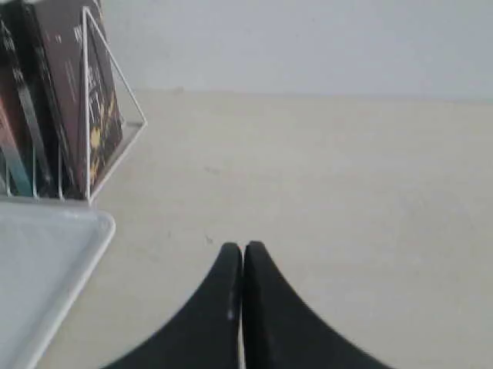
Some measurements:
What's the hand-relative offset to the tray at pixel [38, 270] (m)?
left 0.186, down 0.139, forward 0.198
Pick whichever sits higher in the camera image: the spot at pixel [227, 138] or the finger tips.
the spot at pixel [227, 138]
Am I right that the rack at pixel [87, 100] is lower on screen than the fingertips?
no
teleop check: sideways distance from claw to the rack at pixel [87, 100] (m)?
left 0.167
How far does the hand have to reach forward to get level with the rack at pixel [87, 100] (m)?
0.314
